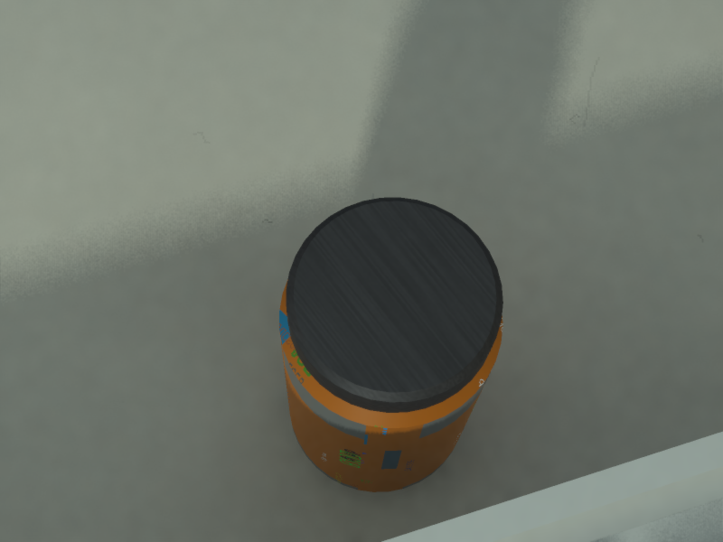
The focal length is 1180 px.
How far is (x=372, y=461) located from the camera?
35.2 cm

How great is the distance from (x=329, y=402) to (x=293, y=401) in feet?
0.145

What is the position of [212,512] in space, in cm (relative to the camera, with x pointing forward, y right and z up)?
(40.1, -5.1, -8.2)

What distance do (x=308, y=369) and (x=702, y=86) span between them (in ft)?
0.786

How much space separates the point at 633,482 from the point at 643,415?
13.4cm

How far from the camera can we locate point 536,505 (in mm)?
285

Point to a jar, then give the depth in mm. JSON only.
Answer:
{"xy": [388, 340], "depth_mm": 298}

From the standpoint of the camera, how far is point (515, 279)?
17.09 inches

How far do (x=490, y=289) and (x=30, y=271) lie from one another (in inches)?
7.86

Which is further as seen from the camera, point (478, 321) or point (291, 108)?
point (291, 108)

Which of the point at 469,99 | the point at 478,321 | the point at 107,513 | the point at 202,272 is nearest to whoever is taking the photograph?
the point at 478,321

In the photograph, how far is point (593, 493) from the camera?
0.940 feet

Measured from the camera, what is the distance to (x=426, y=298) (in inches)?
11.89

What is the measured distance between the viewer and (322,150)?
0.451m

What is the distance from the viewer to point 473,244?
30.8cm

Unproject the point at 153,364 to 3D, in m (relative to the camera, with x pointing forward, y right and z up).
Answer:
(0.419, -0.074, -0.033)

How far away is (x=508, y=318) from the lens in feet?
1.407

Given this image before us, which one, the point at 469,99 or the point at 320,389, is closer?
the point at 320,389
